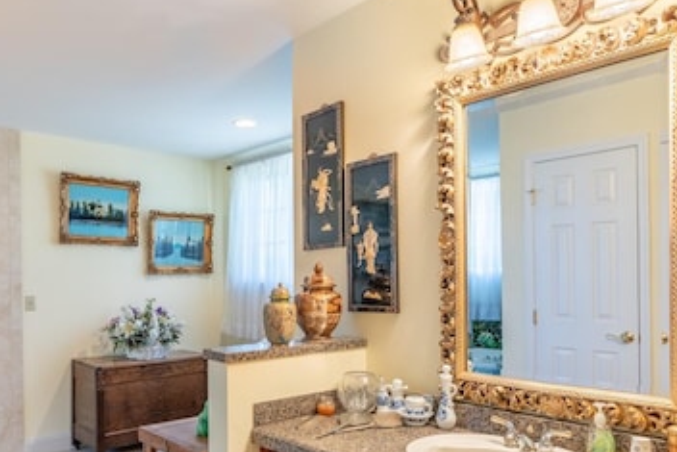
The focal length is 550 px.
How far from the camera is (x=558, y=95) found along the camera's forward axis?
1.81 metres

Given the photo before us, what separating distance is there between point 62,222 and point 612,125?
384cm

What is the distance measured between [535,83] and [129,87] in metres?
2.32

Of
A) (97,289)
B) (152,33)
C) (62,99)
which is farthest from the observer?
(97,289)

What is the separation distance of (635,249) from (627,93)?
43 centimetres

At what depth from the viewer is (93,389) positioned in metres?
3.78

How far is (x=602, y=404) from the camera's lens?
158 centimetres

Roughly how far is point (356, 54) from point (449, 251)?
95 cm

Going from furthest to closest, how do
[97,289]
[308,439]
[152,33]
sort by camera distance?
[97,289] > [152,33] > [308,439]

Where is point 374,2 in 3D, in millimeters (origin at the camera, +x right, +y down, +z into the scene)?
(127, -873, 2359)

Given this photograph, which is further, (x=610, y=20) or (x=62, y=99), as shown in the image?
(x=62, y=99)

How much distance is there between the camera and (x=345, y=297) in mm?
2339

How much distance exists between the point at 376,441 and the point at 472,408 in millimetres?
363

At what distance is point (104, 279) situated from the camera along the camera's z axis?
4406 mm

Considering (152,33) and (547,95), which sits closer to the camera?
(547,95)

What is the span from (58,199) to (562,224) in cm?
375

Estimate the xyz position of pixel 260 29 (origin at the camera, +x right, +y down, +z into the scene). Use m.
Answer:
(-0.36, -0.87, 2.59)

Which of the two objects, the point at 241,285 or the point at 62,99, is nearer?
the point at 62,99

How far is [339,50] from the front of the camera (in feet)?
8.14

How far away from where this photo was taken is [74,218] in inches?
167

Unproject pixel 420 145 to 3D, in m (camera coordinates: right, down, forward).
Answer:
(0.29, -0.29, 2.15)

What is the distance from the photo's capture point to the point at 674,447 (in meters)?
1.41

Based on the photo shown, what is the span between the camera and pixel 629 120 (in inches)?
65.1
